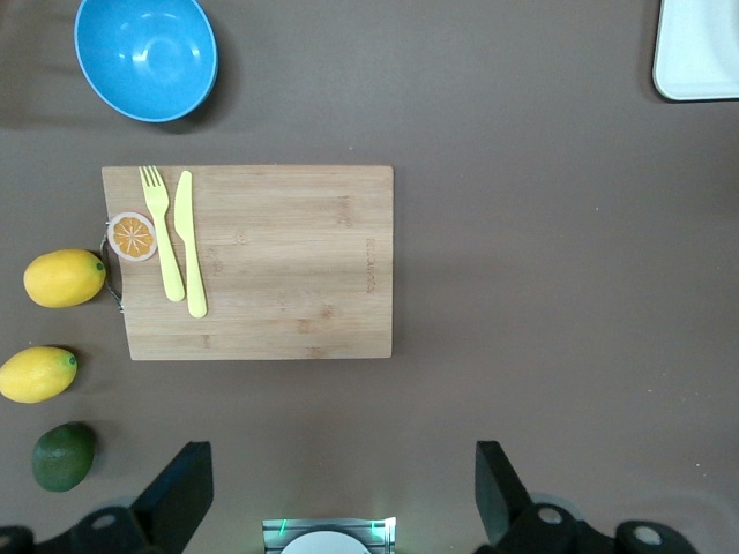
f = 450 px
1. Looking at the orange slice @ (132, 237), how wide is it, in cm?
Best guess: 5.6 cm.
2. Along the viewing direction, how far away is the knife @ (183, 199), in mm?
Roughly 508 mm.
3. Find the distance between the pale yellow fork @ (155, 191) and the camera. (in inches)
19.8 in from the camera.
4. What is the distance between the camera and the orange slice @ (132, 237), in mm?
I'd say 517 mm.
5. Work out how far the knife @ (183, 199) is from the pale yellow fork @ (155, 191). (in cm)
The distance is about 3.1 cm.
